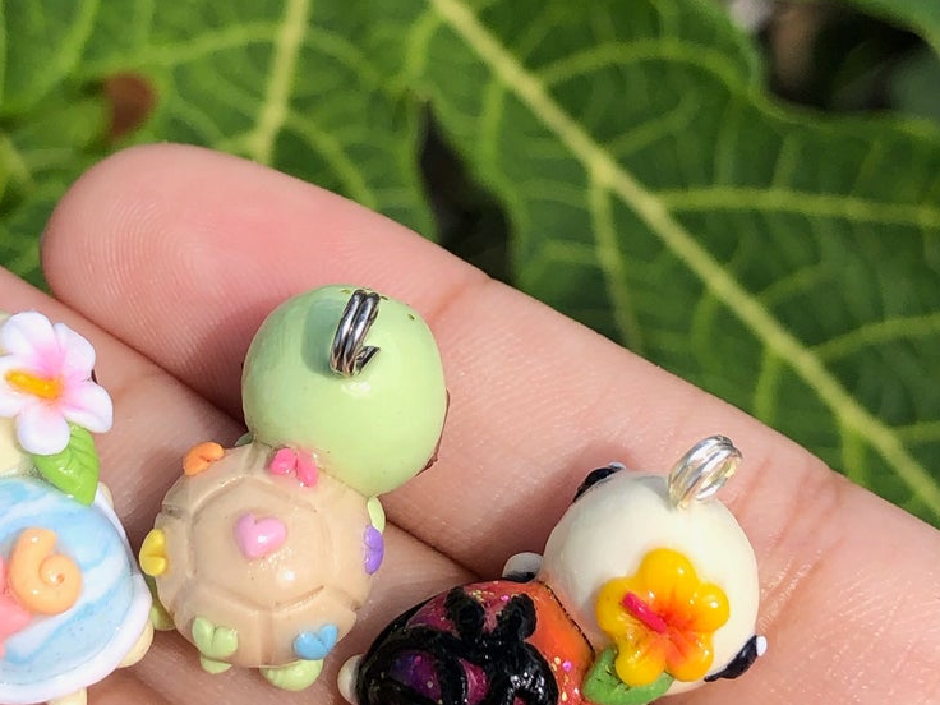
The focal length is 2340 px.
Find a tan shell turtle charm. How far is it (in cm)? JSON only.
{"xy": [300, 485], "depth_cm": 13.3}
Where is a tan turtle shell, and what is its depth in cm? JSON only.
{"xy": [263, 560], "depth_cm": 13.1}
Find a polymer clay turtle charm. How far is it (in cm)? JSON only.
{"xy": [5, 505], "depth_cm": 13.1}
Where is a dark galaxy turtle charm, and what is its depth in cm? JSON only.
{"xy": [558, 651], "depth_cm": 13.2}
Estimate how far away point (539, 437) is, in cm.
14.8
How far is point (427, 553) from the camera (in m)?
0.150
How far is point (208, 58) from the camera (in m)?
0.149
